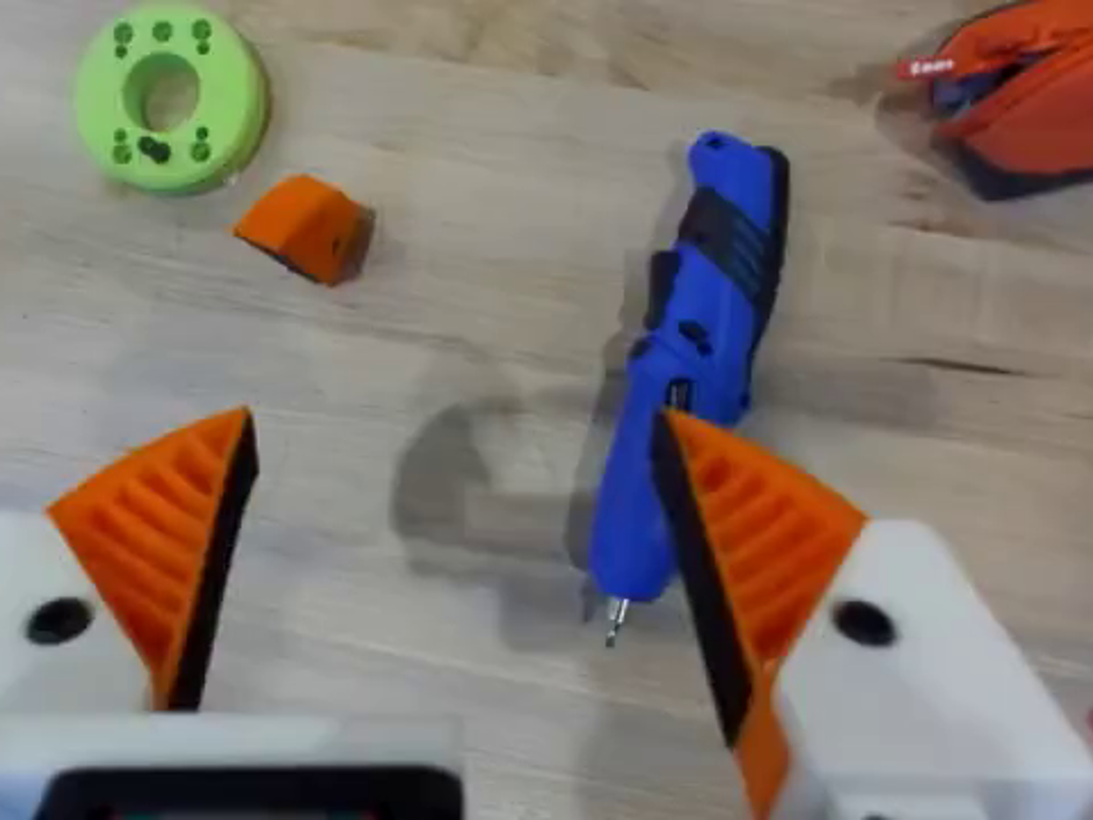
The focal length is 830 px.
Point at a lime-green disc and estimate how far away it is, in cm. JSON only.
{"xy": [165, 42], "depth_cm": 38.8}
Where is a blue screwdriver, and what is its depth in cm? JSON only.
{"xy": [718, 274], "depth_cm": 34.8}
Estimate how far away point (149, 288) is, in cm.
40.8
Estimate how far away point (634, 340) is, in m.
0.389
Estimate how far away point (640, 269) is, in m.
0.389
